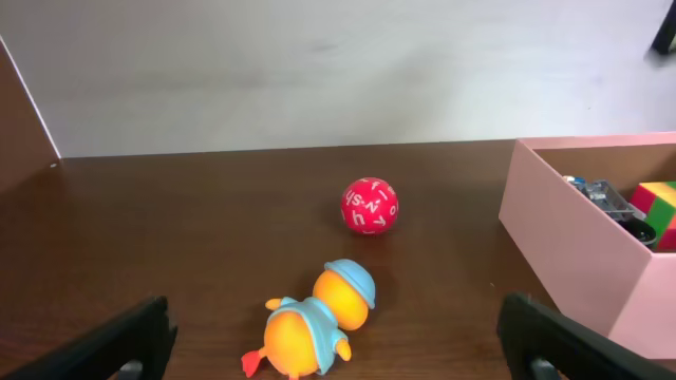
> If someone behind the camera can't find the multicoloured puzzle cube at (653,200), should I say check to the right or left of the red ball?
right
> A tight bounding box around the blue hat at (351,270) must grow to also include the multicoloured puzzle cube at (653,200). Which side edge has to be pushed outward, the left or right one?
right
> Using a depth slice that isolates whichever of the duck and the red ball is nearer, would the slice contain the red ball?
no
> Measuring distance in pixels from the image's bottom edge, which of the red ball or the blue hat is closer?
the blue hat
